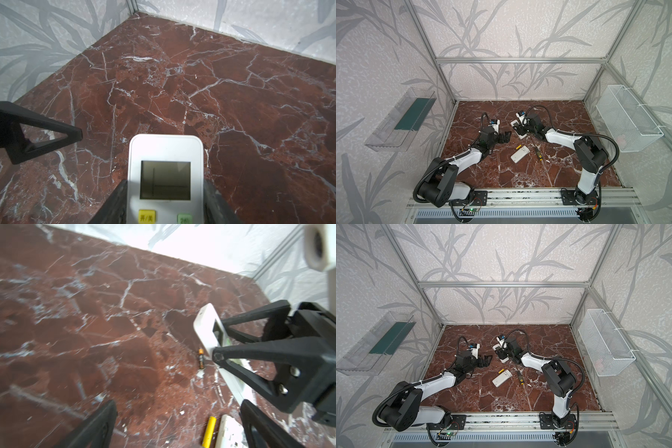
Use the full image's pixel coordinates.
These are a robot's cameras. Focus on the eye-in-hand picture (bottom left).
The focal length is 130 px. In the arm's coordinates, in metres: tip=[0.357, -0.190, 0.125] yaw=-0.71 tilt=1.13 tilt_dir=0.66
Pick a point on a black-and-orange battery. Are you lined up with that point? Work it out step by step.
Black-and-orange battery: at (201, 359)
Spot straight below the gripper: (145, 420)
Offset right in the picture: about 0.102 m
Offset up in the picture: about 0.105 m
Picture right, in the arm's axes = (cos(yaw), sin(yaw)) = (cos(-0.71), sin(-0.71)) = (0.758, -0.652)
Picture up, in the arm's axes = (-sin(yaw), cos(yaw)) = (0.652, 0.758)
Move = offset right * picture right + offset up * picture up = 0.102 * (0.758, -0.652) + 0.105 * (0.652, 0.758) = (0.146, 0.013) m
New position = tip + move = (0.357, -0.190) + (0.146, 0.013) = (0.503, -0.177) m
Length of the move = sqrt(0.146^2 + 0.013^2) = 0.147 m
Lined up (within 0.02 m)? 0.147 >= 0.02, so no
